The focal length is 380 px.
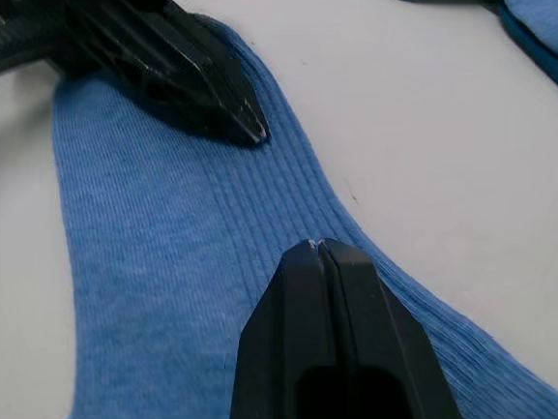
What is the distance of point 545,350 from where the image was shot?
3.44 inches

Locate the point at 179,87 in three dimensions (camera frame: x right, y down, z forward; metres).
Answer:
(-0.032, -0.039, 0.121)

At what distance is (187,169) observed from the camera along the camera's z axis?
0.12 m

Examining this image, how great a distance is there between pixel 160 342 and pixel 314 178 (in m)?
0.06

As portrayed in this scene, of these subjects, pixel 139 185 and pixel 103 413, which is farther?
pixel 139 185

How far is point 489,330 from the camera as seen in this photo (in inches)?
3.54

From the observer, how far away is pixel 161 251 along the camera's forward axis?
10.2cm

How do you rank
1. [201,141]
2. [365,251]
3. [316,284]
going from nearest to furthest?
[316,284]
[365,251]
[201,141]

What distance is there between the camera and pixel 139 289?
95 mm

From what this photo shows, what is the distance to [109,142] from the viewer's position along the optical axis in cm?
12.5

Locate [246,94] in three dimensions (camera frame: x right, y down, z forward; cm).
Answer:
(-1.1, -3.7, 12.3)

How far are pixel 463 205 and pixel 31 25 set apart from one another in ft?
0.51

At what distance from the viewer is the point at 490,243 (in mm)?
108

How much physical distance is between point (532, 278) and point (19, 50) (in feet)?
0.57

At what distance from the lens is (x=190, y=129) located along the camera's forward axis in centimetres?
13.0

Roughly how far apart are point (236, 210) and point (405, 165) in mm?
58

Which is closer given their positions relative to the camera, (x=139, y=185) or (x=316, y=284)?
(x=316, y=284)

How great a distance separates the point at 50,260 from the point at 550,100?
0.634 ft

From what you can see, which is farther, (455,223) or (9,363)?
(455,223)

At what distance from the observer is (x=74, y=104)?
5.38 inches

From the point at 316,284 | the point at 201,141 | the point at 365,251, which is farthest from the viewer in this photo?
the point at 201,141

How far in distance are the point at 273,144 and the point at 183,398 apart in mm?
78

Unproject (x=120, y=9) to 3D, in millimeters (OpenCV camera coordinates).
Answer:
(-52, -65, 123)
